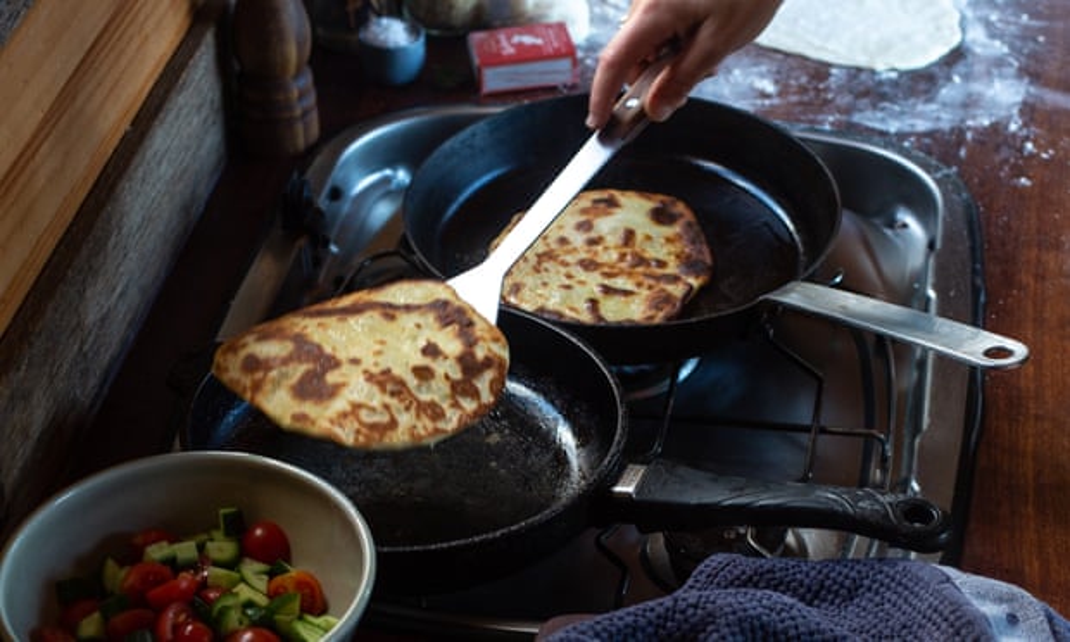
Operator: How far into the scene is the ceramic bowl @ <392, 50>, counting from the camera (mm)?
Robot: about 1462 mm
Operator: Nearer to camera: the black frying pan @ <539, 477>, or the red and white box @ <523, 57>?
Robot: the black frying pan
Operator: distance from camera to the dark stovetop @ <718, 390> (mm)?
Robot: about 1230 mm
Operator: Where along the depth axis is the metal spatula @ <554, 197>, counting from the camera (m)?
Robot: about 1.182 m
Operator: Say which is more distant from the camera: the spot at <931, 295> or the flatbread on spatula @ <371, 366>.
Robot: the spot at <931, 295>
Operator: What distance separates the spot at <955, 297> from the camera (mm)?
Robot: about 1272 mm
